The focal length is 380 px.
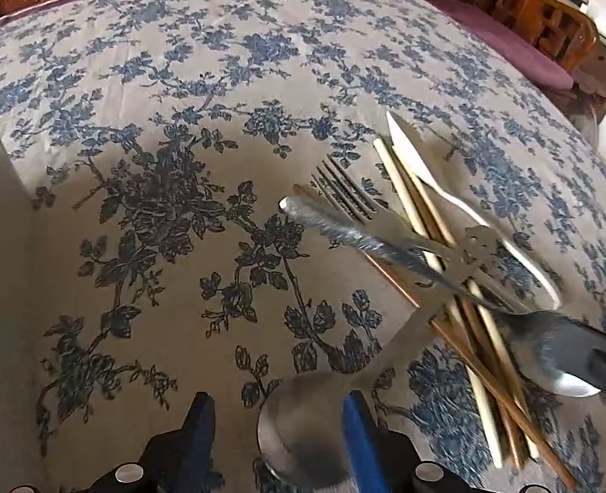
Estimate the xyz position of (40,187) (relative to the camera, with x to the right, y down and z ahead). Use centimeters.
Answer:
(-14.9, -4.1, 17.7)

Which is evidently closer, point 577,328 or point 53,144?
point 577,328

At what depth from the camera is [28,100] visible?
0.227 m

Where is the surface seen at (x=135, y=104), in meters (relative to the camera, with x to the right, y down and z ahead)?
(-0.112, -0.102, 0.229)

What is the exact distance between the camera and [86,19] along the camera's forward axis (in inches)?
13.06

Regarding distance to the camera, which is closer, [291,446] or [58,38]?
[291,446]

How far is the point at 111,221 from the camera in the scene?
16.9 cm

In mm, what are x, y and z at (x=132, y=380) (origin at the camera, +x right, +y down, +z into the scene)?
(-66, 50, 128)

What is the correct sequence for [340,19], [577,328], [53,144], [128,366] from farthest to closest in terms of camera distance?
[340,19]
[53,144]
[128,366]
[577,328]

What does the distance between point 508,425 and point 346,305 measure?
95 millimetres

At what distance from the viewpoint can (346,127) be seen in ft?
0.792

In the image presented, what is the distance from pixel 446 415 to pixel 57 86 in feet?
1.138

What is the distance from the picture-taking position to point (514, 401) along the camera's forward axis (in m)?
0.139

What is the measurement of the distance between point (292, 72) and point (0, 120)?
0.773 feet

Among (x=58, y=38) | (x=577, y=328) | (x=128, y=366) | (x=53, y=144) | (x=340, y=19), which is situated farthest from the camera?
(x=340, y=19)

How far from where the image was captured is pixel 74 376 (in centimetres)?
12.3

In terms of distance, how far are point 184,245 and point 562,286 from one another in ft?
0.736

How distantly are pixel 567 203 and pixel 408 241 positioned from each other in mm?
183

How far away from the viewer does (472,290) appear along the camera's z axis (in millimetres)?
176

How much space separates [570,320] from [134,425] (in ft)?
0.558

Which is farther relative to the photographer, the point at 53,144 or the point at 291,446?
the point at 53,144

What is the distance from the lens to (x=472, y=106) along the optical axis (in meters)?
0.303

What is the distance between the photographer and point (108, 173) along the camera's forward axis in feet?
0.616
